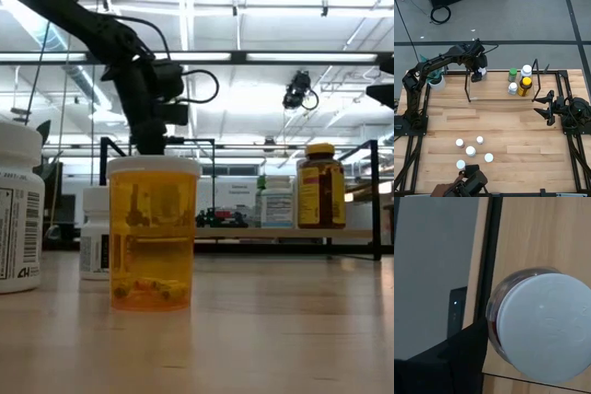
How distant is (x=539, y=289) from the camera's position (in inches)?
2.93

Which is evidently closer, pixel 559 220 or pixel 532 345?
pixel 532 345

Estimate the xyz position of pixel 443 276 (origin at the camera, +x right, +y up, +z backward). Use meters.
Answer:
(-0.321, 0.126, -1.263)

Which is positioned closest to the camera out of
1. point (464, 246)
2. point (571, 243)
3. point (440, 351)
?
point (440, 351)

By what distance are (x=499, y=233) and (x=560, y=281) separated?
156mm

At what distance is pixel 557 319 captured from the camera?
74 mm

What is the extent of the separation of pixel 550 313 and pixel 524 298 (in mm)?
13

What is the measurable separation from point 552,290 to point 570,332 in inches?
0.80

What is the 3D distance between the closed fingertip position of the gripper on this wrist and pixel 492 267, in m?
0.14

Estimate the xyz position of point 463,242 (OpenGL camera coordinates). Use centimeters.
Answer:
(-18.5, 35.1, -122.8)

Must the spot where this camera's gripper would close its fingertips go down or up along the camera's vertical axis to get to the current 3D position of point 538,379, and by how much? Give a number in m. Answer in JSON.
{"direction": "down", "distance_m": 0.017}

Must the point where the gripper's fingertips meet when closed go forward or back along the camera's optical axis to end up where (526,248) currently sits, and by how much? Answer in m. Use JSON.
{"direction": "forward", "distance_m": 0.096}

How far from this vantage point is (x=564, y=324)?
73 mm

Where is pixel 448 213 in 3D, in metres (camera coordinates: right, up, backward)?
(-0.291, 0.553, -1.265)

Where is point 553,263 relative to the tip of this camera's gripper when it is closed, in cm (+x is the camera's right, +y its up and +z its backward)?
(4.0, 5.7, -8.6)

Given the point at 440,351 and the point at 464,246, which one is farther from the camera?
the point at 464,246

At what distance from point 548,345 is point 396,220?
1.59 meters

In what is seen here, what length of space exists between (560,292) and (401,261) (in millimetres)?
1458

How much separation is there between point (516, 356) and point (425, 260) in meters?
1.34

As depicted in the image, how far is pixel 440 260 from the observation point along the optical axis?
1272mm

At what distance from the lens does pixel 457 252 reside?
1.24 m

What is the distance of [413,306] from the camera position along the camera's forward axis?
131.9cm

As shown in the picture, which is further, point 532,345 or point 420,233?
point 420,233

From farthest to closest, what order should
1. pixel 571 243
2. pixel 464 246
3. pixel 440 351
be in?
pixel 464 246 → pixel 571 243 → pixel 440 351

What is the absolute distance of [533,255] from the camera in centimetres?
19.9

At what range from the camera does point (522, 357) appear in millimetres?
75

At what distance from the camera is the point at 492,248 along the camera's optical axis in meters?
0.23
